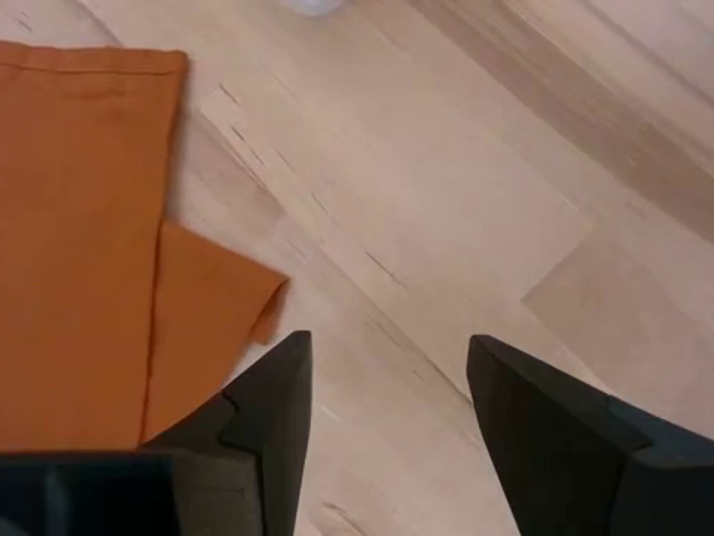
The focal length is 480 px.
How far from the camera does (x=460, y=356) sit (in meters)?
0.218

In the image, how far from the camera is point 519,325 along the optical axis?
215 millimetres

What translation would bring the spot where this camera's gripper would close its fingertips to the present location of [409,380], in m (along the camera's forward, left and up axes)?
(0.111, -0.017, -0.032)

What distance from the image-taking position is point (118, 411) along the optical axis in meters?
0.234

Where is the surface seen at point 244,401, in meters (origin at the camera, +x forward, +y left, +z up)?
(0.071, 0.017, -0.020)

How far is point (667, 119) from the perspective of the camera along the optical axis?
0.693 ft

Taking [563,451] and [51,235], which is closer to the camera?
[563,451]

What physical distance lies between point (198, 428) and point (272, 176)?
7.30 inches

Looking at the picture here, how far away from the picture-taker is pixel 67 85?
25.2 cm

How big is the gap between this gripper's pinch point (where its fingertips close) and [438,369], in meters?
0.117

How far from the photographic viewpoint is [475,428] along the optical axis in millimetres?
215

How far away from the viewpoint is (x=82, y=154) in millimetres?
247

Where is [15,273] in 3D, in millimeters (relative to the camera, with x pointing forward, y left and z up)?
(248, 182, -3)

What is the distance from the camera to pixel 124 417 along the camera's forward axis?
233mm

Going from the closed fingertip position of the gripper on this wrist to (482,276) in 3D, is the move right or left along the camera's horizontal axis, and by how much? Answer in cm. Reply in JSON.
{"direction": "right", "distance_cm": 5.0}

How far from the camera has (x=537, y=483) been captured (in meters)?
0.079

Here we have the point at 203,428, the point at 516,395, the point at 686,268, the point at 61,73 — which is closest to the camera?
the point at 203,428

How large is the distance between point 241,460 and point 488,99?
20.9cm

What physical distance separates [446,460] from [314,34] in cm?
21.1

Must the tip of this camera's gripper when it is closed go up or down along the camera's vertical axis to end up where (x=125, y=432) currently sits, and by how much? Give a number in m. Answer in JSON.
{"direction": "down", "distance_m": 0.062}

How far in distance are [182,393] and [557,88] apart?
22.5cm

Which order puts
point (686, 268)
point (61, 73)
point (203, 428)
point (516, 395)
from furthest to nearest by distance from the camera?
1. point (61, 73)
2. point (686, 268)
3. point (516, 395)
4. point (203, 428)

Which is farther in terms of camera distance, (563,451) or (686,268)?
(686,268)

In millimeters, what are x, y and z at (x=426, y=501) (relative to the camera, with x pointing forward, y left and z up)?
(216, -31, -105)

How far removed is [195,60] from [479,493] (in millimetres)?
250

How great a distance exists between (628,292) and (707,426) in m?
0.062
